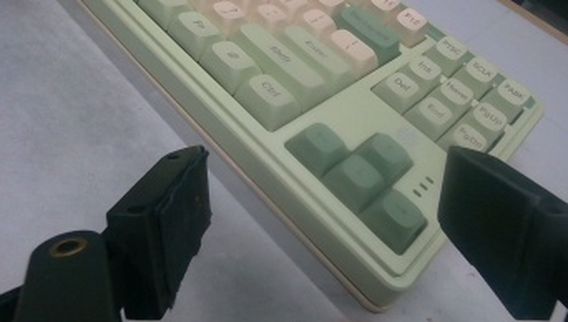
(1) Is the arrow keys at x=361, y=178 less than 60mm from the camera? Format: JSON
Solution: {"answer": false}
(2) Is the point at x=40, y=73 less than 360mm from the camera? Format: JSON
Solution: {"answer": true}
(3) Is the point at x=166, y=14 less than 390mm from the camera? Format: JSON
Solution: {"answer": true}
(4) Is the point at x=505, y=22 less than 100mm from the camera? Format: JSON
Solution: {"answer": false}
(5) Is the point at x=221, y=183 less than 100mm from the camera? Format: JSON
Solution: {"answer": false}
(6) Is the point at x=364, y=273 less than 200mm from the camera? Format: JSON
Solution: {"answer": true}
